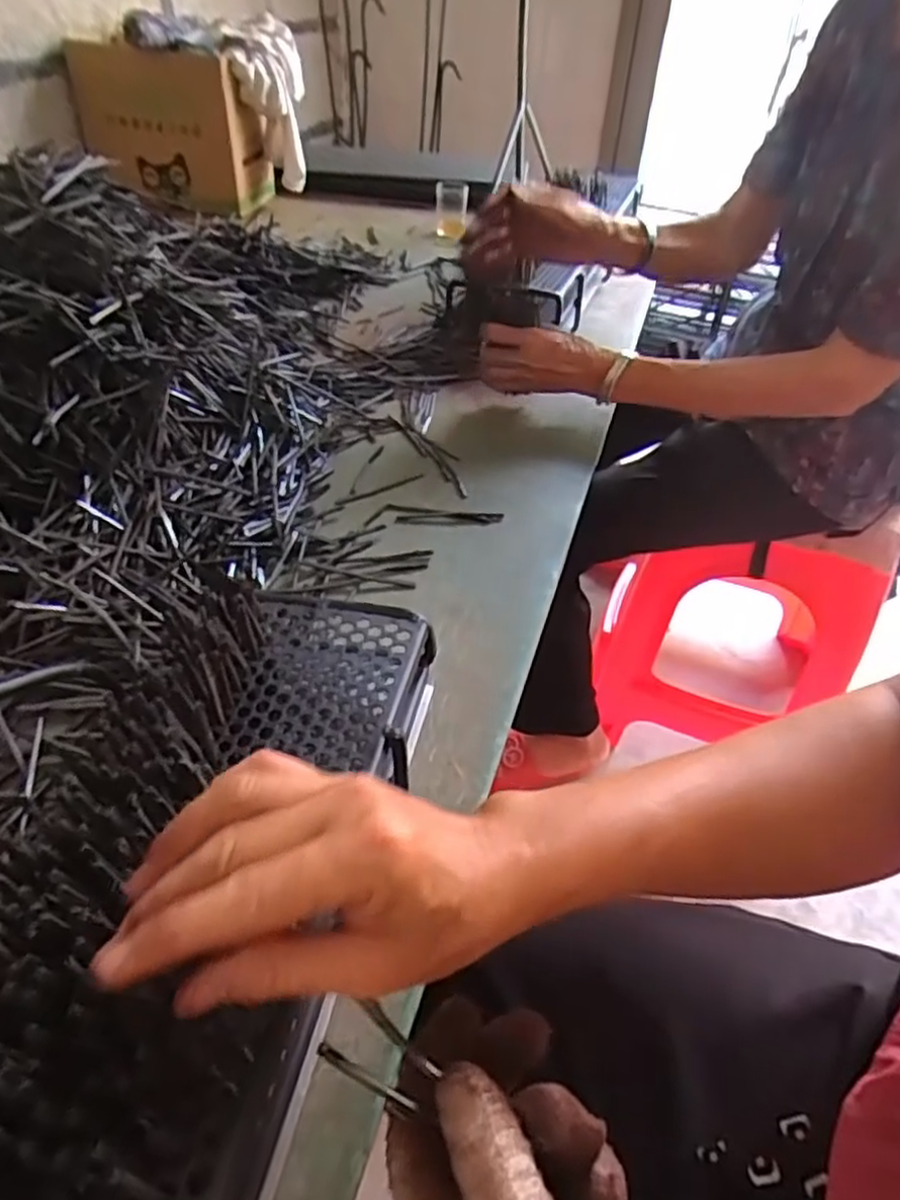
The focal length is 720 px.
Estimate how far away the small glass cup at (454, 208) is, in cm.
126.6
